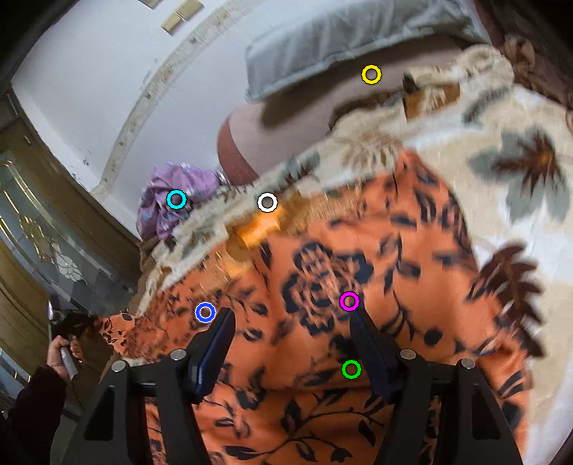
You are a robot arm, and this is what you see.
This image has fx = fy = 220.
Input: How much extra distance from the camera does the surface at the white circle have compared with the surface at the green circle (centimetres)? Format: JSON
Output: {"result_cm": 28}
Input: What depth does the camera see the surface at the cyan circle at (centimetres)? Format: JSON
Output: {"result_cm": 57}
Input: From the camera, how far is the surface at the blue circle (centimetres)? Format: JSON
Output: {"result_cm": 27}
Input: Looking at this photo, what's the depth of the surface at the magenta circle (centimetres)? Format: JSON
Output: {"result_cm": 15}
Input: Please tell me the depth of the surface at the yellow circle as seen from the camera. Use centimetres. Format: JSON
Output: {"result_cm": 32}
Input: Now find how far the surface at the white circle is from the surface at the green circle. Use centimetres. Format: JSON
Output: {"result_cm": 33}
